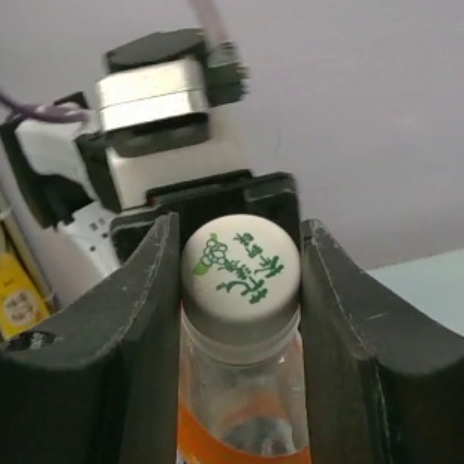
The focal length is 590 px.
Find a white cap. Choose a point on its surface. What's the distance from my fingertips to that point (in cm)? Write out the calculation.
Where the fingertips would meet: at (245, 227), depth ≈ 14.9 cm
White cap: at (238, 261), depth ≈ 13.2 cm
Ahead = object depth - fingertip depth = 13.2 - 14.9 = -1.7 cm
Right of the fingertips ≈ -0.1 cm
Down from the fingertips ≈ 0.6 cm
Straight-line distance = √(ahead² + right² + down²) = √((-1.7)² + (-0.1)² + 0.6²) = 1.8 cm
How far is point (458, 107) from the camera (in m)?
0.845
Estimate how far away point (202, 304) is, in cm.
12.8
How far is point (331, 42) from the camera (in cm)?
78.5
